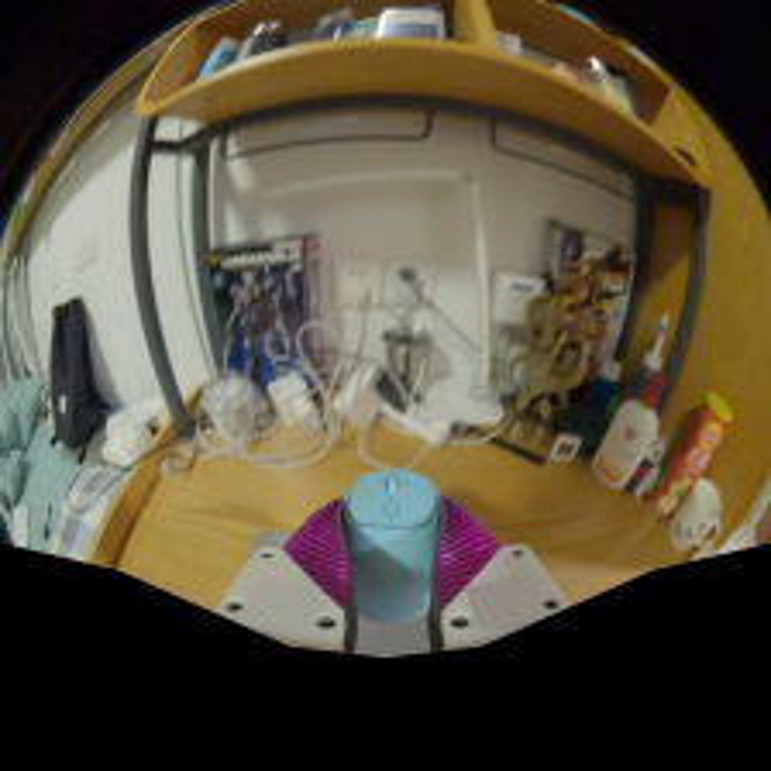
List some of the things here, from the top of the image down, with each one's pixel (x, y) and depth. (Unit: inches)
1. blue robot figure poster: [263, 294], 18.1 in
2. white cable: [342, 345], 23.0 in
3. white power adapter: [290, 400], 19.3 in
4. white power adapter: [359, 400], 18.5 in
5. clear plastic bag: [235, 407], 17.1 in
6. white power strip: [421, 421], 18.4 in
7. white lotion bottle: [631, 431], 12.7 in

